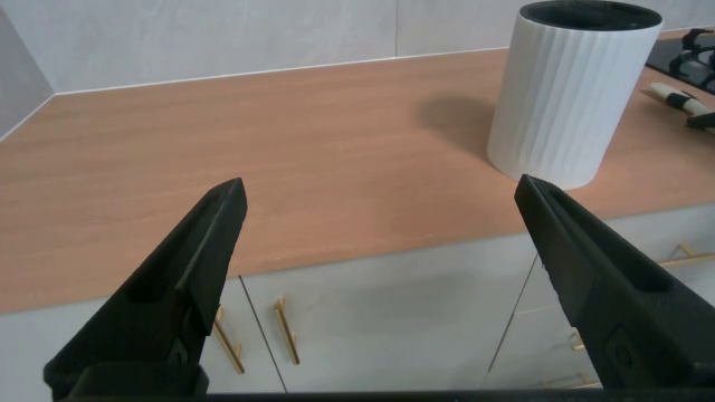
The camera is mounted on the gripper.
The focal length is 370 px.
> So how far away from us is the spot at (98, 150) in this picture?
23.2 in
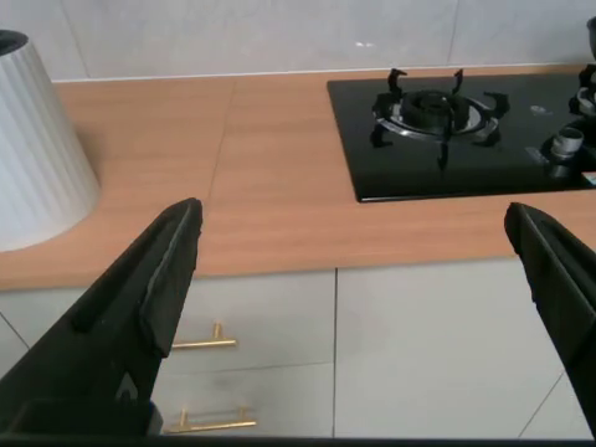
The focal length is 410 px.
> So how far away from us is the spot at (332, 42) in this picture?
33.5 in
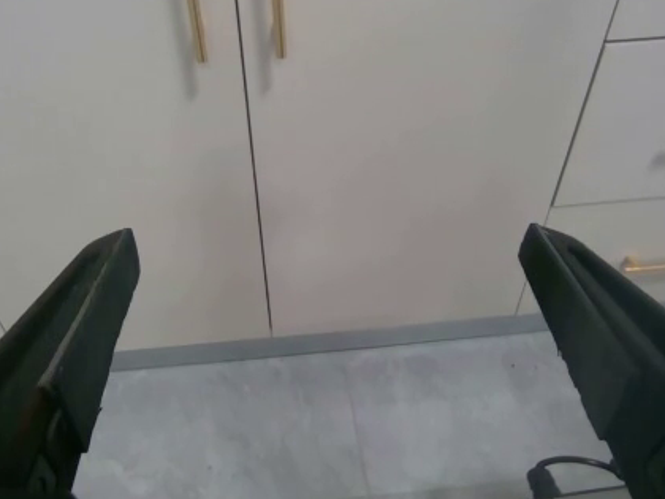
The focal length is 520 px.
> So how far away from us is the spot at (360, 411) in this picture?
34.8 in
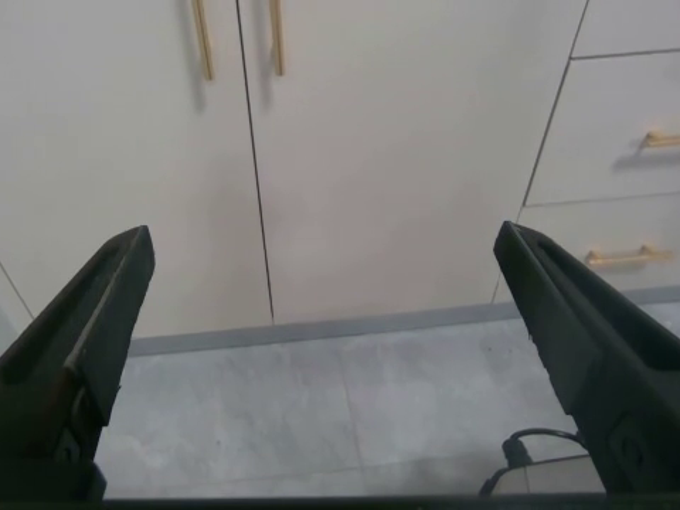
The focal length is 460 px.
> So how far away from us is the spot at (250, 106) in this picture?
22.5 in
